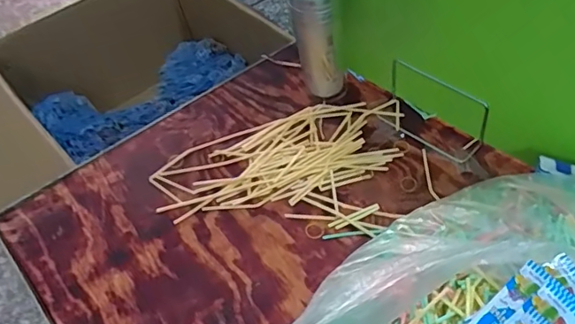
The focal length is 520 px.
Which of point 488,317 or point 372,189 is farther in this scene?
point 372,189

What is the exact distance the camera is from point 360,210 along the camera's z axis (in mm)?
634

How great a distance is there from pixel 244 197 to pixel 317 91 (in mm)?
204

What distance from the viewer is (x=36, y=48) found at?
1198 mm

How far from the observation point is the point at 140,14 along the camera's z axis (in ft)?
4.29

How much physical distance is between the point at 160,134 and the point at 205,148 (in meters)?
0.09

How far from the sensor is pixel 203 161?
2.423ft

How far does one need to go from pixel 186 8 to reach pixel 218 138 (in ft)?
2.15

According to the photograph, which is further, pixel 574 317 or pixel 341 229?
pixel 341 229

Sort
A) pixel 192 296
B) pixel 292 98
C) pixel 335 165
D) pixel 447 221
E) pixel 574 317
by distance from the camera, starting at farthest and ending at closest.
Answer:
1. pixel 292 98
2. pixel 335 165
3. pixel 192 296
4. pixel 447 221
5. pixel 574 317

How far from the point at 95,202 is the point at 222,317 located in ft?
0.87

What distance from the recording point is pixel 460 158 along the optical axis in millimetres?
666

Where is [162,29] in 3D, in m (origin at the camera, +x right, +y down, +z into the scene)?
(-0.303, -0.332, 1.358)

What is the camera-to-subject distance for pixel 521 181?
1.738 feet

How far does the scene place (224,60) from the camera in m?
1.28

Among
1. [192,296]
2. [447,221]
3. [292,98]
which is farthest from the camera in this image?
[292,98]

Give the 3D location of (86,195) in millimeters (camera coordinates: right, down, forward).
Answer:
(-259, 43, 744)

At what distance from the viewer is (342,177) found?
0.67 meters

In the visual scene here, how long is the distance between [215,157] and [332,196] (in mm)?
176

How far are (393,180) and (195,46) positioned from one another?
31.98 inches

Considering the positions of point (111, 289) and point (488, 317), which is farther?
point (111, 289)

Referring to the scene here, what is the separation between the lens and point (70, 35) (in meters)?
1.19

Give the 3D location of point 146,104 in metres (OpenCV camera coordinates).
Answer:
(-0.311, -0.131, 1.248)
